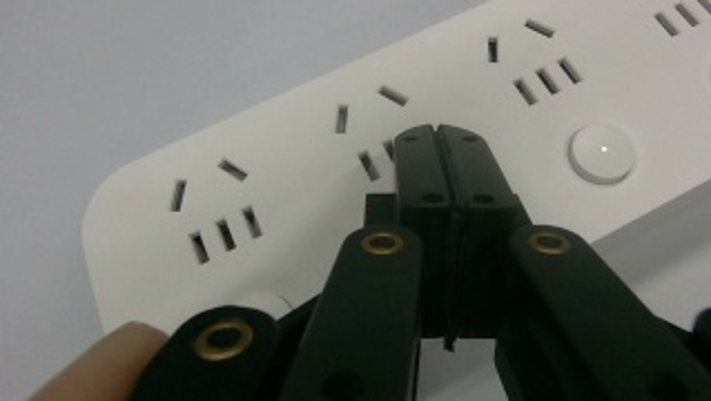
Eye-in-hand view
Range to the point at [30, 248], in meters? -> About 0.154 metres.
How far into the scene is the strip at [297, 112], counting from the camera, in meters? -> Roughly 0.121 metres from the viewpoint.
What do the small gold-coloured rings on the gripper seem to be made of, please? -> They seem to be made of a brass-like metal.
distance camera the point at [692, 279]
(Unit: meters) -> Approximately 0.122 metres.
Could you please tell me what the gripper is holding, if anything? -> Nothing that can be seen
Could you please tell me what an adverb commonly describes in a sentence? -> An adverb commonly describes a verb, an adjective or another adverb.
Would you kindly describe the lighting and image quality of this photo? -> The lighting is soft and rather dim, and the image looks slightly grainy and low in resolution.
